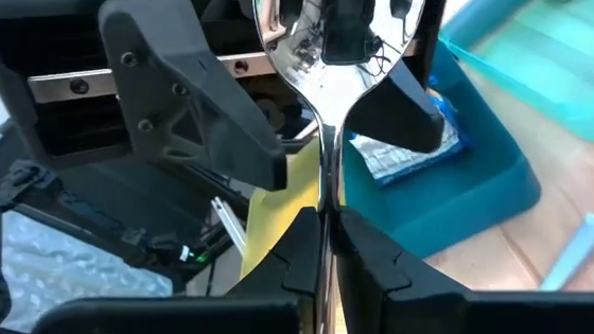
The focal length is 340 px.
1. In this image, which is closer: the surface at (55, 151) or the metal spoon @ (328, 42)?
the metal spoon @ (328, 42)
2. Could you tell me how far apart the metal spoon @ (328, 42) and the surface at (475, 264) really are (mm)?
298 mm
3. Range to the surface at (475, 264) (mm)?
319 mm
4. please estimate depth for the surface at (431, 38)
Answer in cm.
17.1 cm
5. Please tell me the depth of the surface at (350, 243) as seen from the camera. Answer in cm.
8.4 cm
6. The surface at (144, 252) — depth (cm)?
73.6 cm
